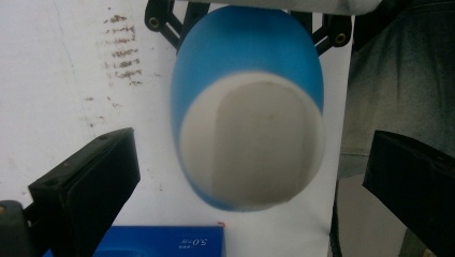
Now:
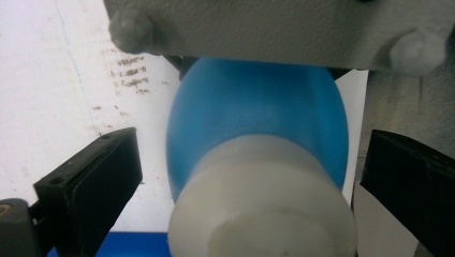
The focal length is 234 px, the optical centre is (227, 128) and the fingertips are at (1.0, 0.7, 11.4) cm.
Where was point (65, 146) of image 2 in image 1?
[55, 137]
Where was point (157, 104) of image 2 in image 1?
[150, 95]
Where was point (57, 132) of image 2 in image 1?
[47, 123]
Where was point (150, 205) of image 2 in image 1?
[139, 198]
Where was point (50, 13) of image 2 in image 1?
[47, 4]
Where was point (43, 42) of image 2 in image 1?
[38, 32]
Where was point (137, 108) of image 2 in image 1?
[130, 99]
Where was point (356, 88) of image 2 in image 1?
[339, 82]
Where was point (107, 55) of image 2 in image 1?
[102, 46]
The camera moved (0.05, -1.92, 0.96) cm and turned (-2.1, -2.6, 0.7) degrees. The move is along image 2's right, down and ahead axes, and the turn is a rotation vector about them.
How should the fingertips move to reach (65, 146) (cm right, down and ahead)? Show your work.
In image 1: (55, 137)
Lens distortion: small
Without the rotation = (55, 137) rotated by (2.1, 2.6, -0.7) degrees = (71, 130)
Shift in y = 130 - 146 = -16 px
Pixels from centre = 130 - 128 = 2 px
Depth = (focal length * move down - pixels from centre * move ahead) / shift = (234 * (-1.92) - 2 * 0.96) / (-16) = (-449.28 - 1.92) / (-16) = -451.2 / (-16) = 28.2 cm
Right of the camera: about -19.7 cm
Down from the camera: about 2.1 cm
From the fingertips = (right, down, depth) - fingertips = (-19.7, 2.1, 28.2) - (1.0, 0.7, 11.4) = (-20.7, 1.4, 16.8) cm
Between the fingers? no
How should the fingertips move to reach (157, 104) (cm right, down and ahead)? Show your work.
In image 1: (150, 95)
Lens distortion: small
Without the rotation = (150, 95) rotated by (2.1, 2.6, -0.7) degrees = (161, 88)
Shift in y = 88 - 104 = -16 px
Pixels from centre = 88 - 128 = -40 px
Depth = (focal length * move down - pixels from centre * move ahead) / shift = (234 * (-1.92) - (-40) * 0.96) / (-16) = (-449.28 - (-38.4)) / (-16) = -410.88 / (-16) = 25.7 cm
Right of the camera = (x - centre x) * depth / focal length = (157 - 227) * 25.7 / 234 = -7.7 cm
Down from the camera = (y - centre y) * depth / focal length = (104 - 128) * 25.7 / 234 = -2.6 cm
From the fingertips = (right, down, depth) - fingertips = (-7.7, -2.6, 25.7) - (1.0, 0.7, 11.4) = (-8.7, -3.3, 14.3) cm
Between the fingers? no
